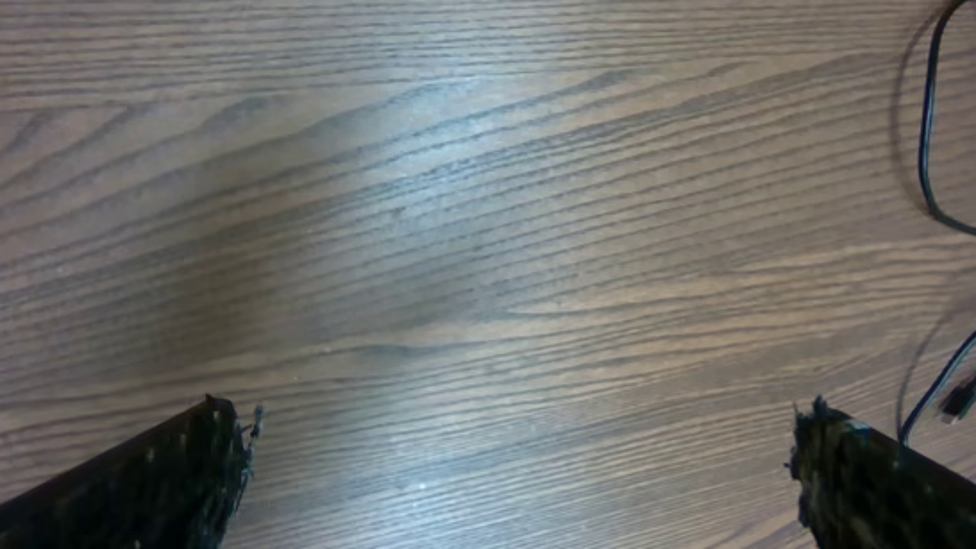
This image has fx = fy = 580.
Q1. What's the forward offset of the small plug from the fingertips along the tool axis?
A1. About 23.9 centimeters

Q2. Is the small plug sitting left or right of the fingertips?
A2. Right

